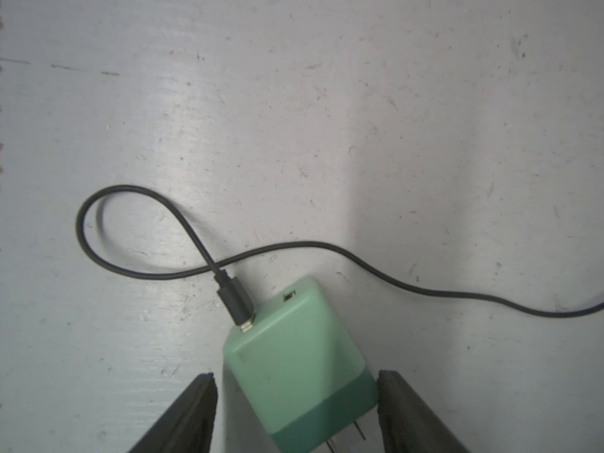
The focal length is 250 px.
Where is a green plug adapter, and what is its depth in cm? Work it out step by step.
Position in the image: (296, 362)
Edges: (248, 400), (350, 337)
Size in pixels = √((350 - 248)² + (400 - 337)²) = 120 px
Real size ≈ 3.8 cm
Distance from the camera = focal length × real size / size in pixels = 250 × 3.8 / 120 = 7.9 cm
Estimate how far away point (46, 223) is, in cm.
10.0
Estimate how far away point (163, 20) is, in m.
0.099
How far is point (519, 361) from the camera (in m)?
0.121
